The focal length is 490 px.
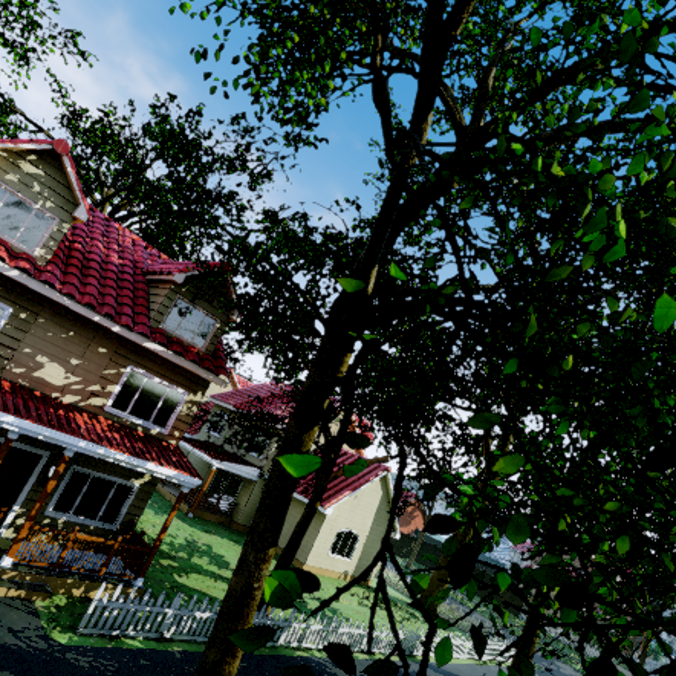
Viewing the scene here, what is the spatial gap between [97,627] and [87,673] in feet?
4.88

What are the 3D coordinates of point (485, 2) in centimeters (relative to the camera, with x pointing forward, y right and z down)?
(2022, 599, -1333)

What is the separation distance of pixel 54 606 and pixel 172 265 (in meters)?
10.1

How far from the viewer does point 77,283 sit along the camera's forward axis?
42.2 feet

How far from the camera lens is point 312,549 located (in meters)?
24.6

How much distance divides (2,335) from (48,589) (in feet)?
19.5

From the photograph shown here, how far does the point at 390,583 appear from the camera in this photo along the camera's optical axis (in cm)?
3179

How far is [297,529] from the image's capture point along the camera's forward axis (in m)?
15.9

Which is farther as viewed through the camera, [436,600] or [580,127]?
[580,127]

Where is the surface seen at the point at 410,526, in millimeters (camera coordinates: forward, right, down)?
(64545, 10046, 25884)

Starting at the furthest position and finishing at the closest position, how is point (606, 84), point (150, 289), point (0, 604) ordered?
point (150, 289) → point (0, 604) → point (606, 84)

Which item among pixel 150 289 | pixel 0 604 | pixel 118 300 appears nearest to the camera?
pixel 0 604

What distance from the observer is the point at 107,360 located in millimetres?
13592

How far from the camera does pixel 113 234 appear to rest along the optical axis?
16.3m

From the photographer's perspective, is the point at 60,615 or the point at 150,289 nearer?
the point at 60,615

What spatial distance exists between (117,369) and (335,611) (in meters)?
13.5

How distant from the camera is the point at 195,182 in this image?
15.8 m

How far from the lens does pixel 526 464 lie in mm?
5846

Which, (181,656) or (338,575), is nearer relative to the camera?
(181,656)

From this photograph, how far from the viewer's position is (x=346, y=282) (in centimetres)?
315

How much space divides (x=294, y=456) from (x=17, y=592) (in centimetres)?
1170

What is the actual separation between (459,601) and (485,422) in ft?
142

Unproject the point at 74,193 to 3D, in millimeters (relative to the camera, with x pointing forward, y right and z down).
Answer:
(12683, -6446, -3494)
